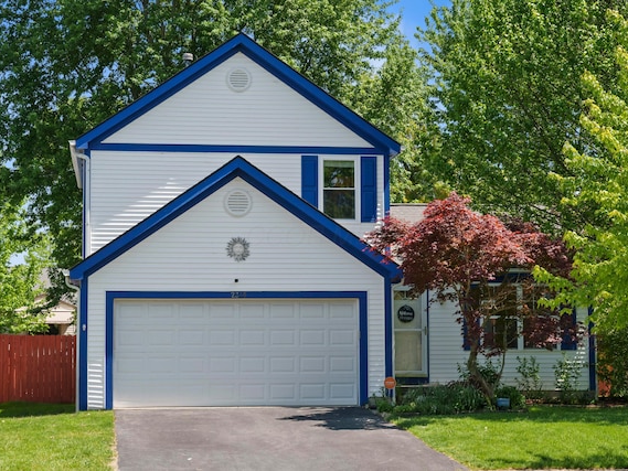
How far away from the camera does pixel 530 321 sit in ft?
62.7

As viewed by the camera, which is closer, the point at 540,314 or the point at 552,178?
the point at 552,178

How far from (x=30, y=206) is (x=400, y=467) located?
21.6 metres

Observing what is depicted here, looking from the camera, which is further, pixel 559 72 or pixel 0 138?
pixel 0 138

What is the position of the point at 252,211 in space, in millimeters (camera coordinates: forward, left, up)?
(20285, 1333, 524)

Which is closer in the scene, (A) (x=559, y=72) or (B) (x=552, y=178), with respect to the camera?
(B) (x=552, y=178)

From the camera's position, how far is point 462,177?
24817mm

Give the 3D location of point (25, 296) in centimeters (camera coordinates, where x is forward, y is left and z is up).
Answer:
(3919, 1199, -253)

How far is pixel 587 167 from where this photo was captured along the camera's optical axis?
1502 centimetres

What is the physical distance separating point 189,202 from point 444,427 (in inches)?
288

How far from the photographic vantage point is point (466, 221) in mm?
18241

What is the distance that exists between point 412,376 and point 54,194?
13842 millimetres

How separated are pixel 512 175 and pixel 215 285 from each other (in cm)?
832

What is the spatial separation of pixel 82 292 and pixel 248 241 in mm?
3658

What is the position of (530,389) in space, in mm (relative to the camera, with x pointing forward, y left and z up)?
(22688, -5222, -3730)

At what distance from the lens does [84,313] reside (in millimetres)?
19655

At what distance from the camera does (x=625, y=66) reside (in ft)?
47.0

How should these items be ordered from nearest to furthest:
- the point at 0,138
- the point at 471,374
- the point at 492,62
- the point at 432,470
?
the point at 432,470, the point at 471,374, the point at 492,62, the point at 0,138

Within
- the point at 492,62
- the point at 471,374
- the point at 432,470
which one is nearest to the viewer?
the point at 432,470

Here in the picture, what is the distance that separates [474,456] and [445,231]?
5438mm

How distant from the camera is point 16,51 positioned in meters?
30.5

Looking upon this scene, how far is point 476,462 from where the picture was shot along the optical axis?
13.5 meters

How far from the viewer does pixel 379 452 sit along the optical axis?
47.2 ft
